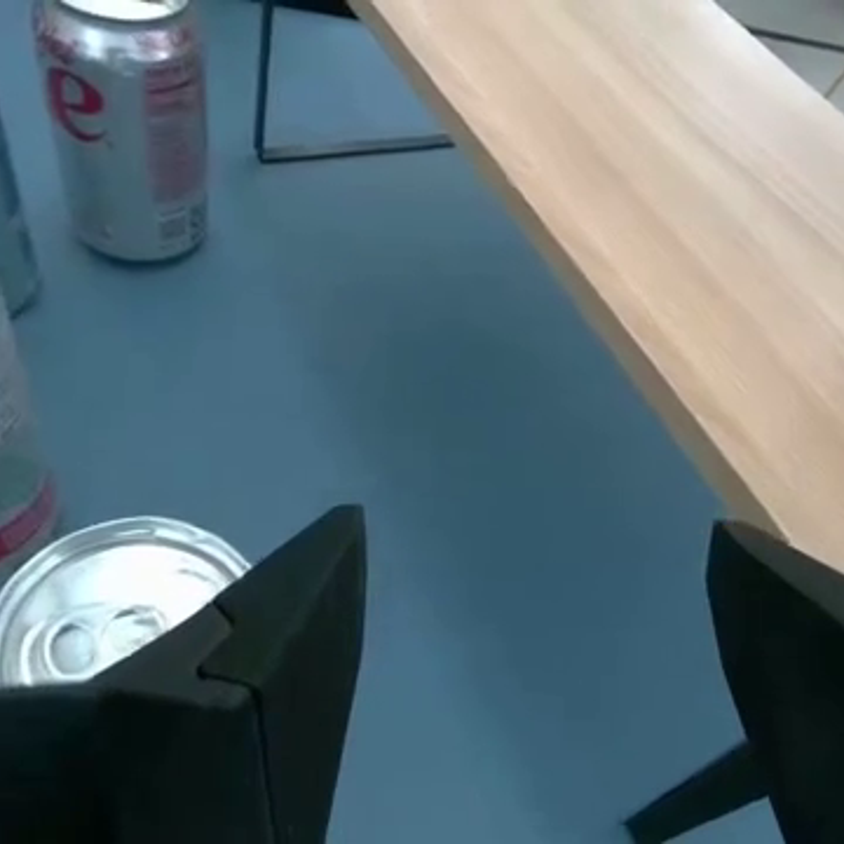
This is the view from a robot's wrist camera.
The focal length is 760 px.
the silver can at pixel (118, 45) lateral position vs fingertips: left by 153 mm
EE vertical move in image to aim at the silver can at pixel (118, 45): up
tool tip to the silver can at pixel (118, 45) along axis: 233 mm
